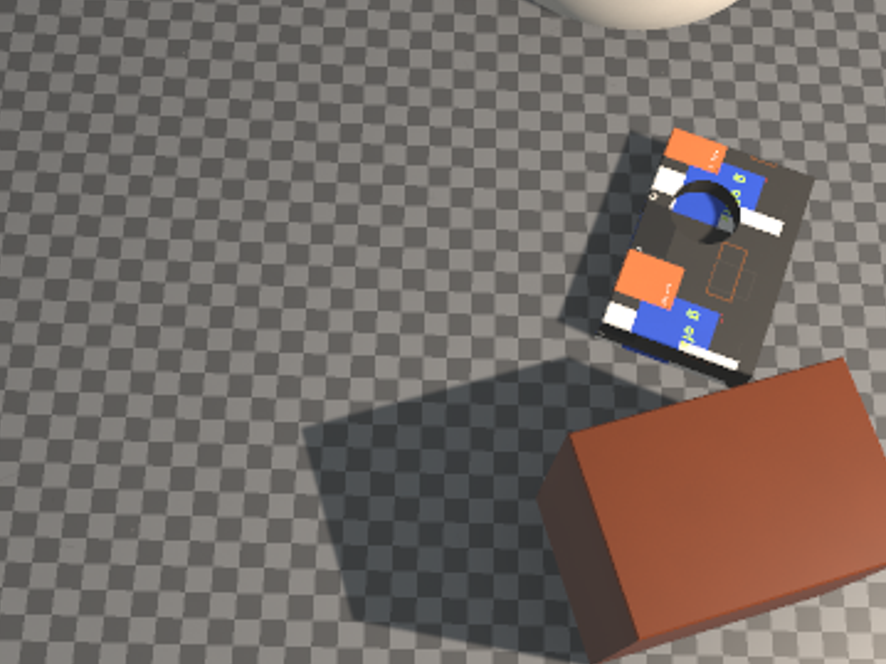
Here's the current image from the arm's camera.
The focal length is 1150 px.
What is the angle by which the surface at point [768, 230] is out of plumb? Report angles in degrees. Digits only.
90
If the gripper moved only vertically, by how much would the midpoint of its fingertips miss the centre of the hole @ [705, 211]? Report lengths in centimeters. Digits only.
21.3
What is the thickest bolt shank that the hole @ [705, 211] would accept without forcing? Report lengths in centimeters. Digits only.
2.4
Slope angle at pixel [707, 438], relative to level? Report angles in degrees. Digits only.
0
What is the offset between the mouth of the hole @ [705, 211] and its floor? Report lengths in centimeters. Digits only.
0.9
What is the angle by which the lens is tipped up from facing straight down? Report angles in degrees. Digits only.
21
